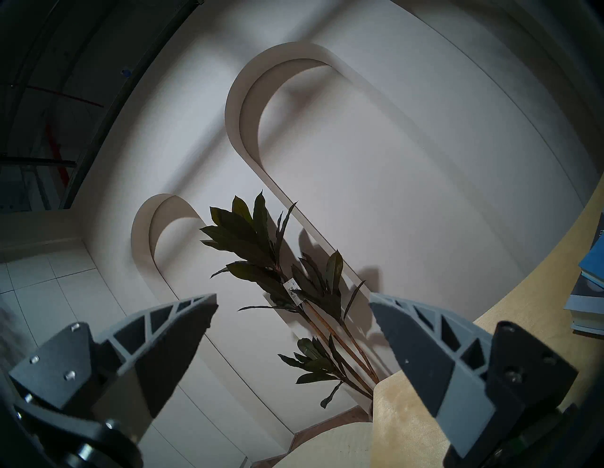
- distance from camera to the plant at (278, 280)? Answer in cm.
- 120.2 cm
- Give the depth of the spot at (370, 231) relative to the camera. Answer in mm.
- 1389 mm
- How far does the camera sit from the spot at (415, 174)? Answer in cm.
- 127.7 cm
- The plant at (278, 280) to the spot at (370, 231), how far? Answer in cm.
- 63.7 cm
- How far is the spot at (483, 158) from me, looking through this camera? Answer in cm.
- 101.0 cm
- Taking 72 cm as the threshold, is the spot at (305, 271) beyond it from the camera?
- yes
